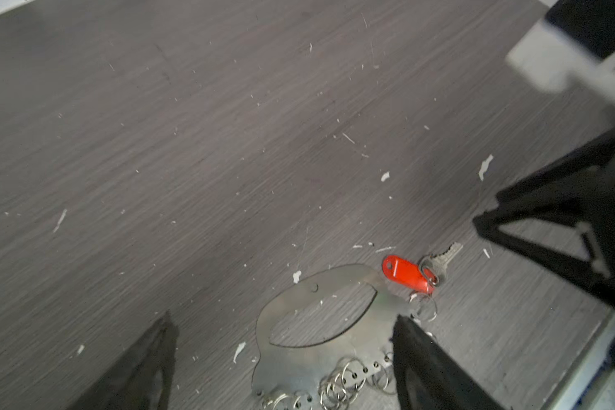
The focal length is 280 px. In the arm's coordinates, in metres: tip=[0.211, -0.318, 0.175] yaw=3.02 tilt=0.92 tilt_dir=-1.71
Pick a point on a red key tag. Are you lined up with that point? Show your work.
Red key tag: pixel (401, 271)
Spot straight below the gripper: (274, 328)
Offset right in the image ≈ 0.119 m
Offset up in the image ≈ 0.044 m
Image right, in the arm's axes = (cos(yaw), sin(yaw)) = (cos(3.02), sin(3.02)) = (-0.993, 0.121)
Image up, in the arm's axes = (-sin(yaw), cos(yaw)) = (-0.121, -0.993)
Move = offset right × image right + offset up × image up = 0.119 × (-0.993, 0.121) + 0.044 × (-0.121, -0.993) = (-0.123, -0.029) m
Target = tip + move = (0.211, -0.318) + (-0.123, -0.029) = (0.088, -0.347) m
Distance to move = √((-0.123)² + (-0.029)²) = 0.126 m
Lined up (within 0.02 m)? 0.126 ≥ 0.02, so no
